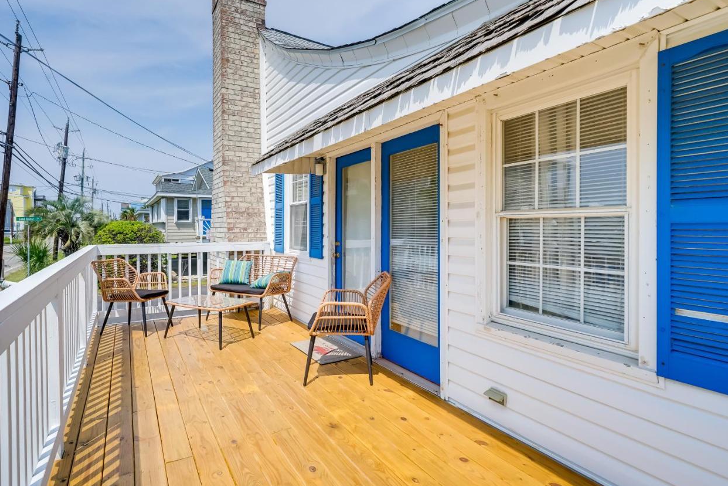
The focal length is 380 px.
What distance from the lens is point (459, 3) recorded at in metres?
3.39

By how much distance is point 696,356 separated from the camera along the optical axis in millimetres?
1620

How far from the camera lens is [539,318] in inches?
92.5

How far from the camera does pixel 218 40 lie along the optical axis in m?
6.73

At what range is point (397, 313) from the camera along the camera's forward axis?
3.66m

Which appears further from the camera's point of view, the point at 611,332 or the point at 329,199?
the point at 329,199

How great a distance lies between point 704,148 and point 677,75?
1.15 ft

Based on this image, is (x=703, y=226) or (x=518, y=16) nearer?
(x=703, y=226)

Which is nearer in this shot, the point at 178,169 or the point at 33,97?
the point at 33,97

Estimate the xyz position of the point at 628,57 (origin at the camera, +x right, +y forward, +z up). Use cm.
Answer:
(128, 183, 90)

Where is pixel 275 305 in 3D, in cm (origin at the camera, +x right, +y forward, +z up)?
(-146, 623, -103)

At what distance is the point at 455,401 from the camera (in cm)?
287

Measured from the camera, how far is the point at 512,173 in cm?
252

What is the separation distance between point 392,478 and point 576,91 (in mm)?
2350

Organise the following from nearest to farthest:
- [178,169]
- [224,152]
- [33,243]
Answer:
[224,152], [33,243], [178,169]

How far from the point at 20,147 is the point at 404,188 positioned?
1632cm

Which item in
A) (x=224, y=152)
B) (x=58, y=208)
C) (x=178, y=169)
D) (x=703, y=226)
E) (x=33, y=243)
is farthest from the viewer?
(x=178, y=169)

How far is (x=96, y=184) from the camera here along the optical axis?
35.5 m

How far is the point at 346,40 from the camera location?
825cm

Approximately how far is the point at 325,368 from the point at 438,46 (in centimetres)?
327

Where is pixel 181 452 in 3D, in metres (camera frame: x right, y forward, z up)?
(-1.11, 2.29, -1.27)

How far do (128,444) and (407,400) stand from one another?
1.91 metres

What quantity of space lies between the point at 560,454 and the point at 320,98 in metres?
4.82
